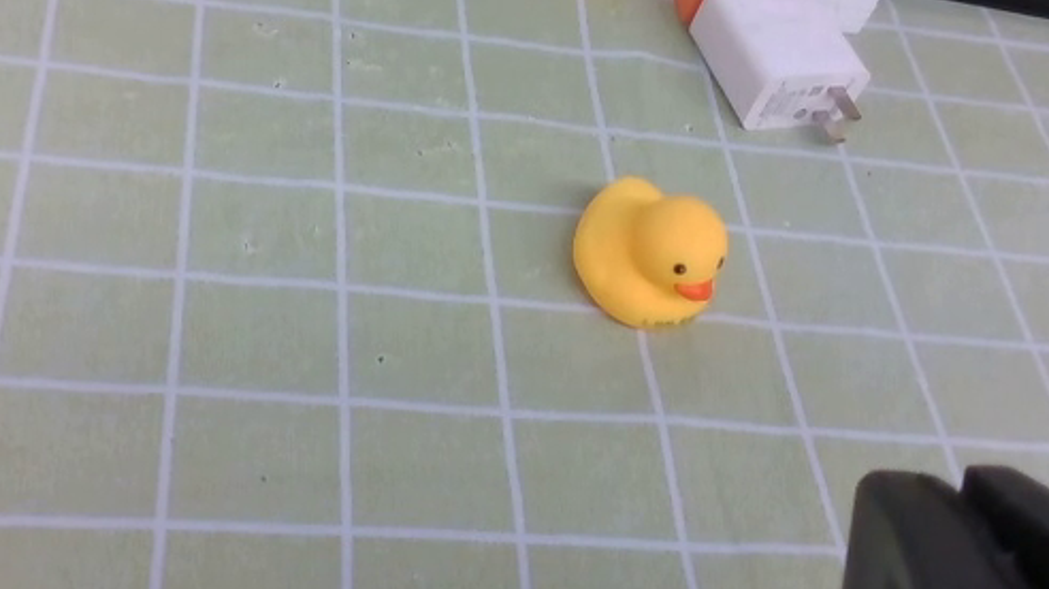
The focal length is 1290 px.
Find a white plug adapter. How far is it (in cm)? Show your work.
Position in the image: (770, 41)
Opposite edges: (723, 93), (838, 27)
Size in the image = √((838 - 723)² + (93 - 27)²) = 133 px
Physical size ≈ 4.9 cm
Depth = focal length × physical size / size in the image = 1290 × 4.9 / 133 = 47.5 cm
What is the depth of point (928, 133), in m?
0.504
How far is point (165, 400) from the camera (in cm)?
34.5
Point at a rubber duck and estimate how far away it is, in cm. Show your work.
Position in the image: (649, 248)
Opposite edges: (623, 323), (667, 196)
Size in the image = √((667 - 623)² + (323 - 196)²) = 134 px
Physical size ≈ 4.1 cm
Depth = focal length × physical size / size in the image = 1290 × 4.1 / 134 = 39.5 cm
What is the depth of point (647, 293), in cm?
39.0
